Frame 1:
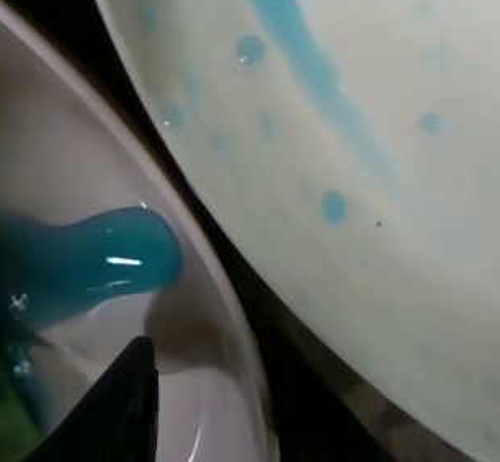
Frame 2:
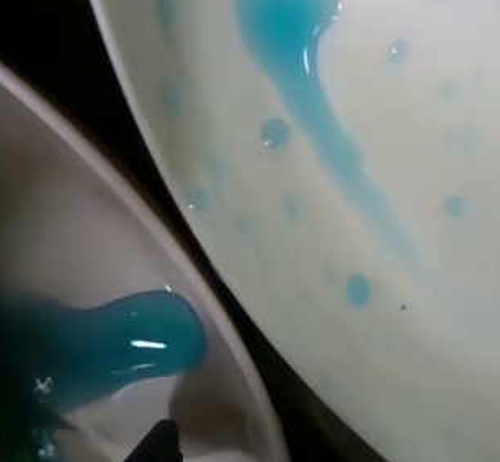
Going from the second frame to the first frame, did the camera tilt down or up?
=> down
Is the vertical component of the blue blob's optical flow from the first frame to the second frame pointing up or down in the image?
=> down
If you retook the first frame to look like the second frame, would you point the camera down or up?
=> up
